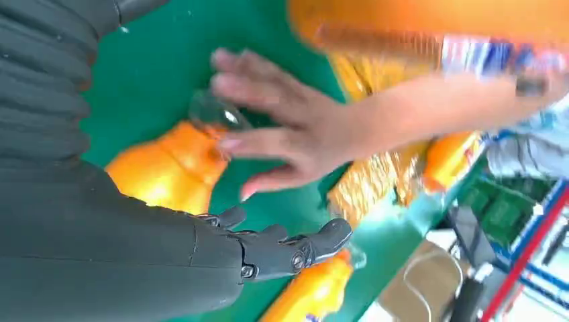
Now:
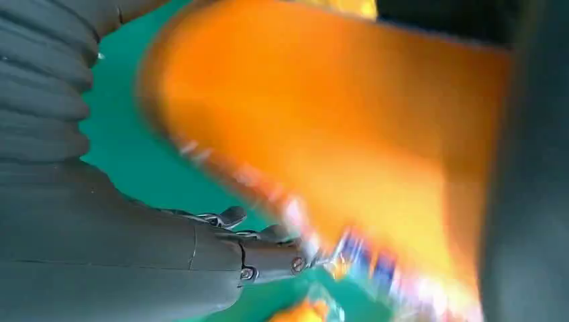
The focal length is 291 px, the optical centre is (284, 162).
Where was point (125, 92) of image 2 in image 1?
[149, 74]
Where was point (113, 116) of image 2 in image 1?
[141, 99]
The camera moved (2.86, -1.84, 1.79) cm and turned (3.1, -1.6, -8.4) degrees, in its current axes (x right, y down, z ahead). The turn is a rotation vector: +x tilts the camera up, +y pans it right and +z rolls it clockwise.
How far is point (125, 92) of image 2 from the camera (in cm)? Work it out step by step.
Same point in image 1: (149, 74)
Lens distortion: small
With the camera's turn undone = (149, 74) rotated by (-3.1, 1.6, 8.4) degrees = (174, 74)
Parallax in x = 174 - 125 = 49 px
Pixels from centre = 174 - 284 = -110 px
Depth = (focal length × move right - pixels from centre × move ahead) / parallax = (291 × 2.86 - (-110) × 1.79) / 49 = (832.26 - (-196.9)) / 49 = 1029.16 / 49 = 21.0 cm
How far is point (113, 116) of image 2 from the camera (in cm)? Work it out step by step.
Same point in image 1: (141, 99)
Lens distortion: small
With the camera's turn undone = (141, 99) rotated by (-3.1, 1.6, 8.4) degrees = (162, 97)
Parallax in x = 162 - 113 = 49 px
Pixels from centre = 162 - 284 = -122 px
Depth = (focal length × move right - pixels from centre × move ahead) / parallax = (291 × 2.86 - (-122) × 1.79) / 49 = (832.26 - (-218.38)) / 49 = 1050.64 / 49 = 21.4 cm
